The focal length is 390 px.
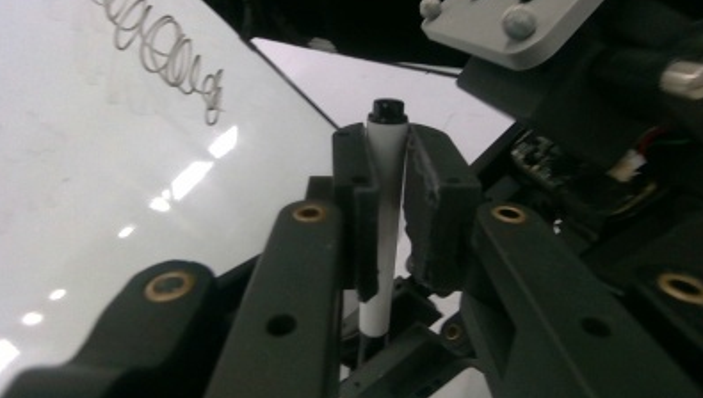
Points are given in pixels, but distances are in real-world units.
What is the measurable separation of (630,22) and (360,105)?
33.4cm

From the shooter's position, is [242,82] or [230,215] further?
[242,82]

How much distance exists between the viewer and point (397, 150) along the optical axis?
0.11 metres

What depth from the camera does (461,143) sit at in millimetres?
346

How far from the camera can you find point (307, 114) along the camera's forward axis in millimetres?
254

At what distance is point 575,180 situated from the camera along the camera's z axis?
104mm

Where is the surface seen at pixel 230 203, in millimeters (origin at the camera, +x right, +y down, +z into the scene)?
(-66, 2, 212)

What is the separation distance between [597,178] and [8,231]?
0.716ft

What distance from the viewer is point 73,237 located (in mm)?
174

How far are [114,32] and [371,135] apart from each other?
182mm

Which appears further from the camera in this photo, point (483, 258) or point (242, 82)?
point (242, 82)

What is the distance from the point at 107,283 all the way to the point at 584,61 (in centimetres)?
19.6

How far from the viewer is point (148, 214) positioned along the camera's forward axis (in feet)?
0.63

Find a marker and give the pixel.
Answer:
(381,212)

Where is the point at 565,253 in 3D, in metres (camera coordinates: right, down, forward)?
(0.038, 0.010, 0.067)

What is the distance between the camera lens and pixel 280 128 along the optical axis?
24.1cm

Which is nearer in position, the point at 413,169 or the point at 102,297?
the point at 413,169

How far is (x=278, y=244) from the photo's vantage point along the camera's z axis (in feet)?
0.23
